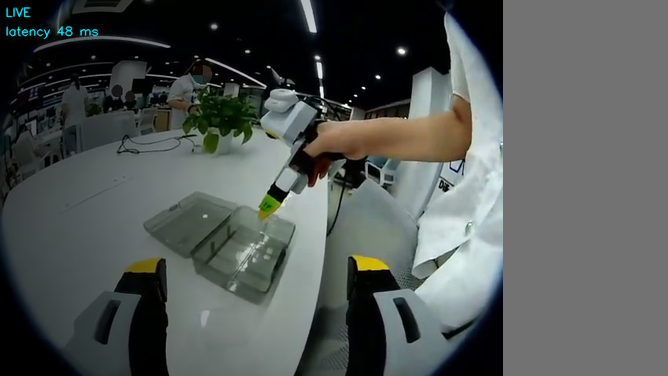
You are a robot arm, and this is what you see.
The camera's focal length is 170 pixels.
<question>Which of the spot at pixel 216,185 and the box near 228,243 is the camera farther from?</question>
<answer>spot at pixel 216,185</answer>
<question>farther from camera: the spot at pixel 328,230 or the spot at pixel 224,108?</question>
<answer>spot at pixel 224,108</answer>
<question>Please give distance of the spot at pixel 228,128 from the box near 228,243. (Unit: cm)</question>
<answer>53.1</answer>
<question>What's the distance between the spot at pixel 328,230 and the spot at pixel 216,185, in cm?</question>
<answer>33.3</answer>
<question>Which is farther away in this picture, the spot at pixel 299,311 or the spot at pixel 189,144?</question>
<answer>spot at pixel 189,144</answer>
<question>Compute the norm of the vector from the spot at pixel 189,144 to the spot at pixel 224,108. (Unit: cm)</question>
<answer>33.1</answer>
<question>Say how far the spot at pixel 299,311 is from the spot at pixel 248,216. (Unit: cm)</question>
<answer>20.6</answer>
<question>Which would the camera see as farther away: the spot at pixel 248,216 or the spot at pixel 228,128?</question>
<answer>spot at pixel 228,128</answer>
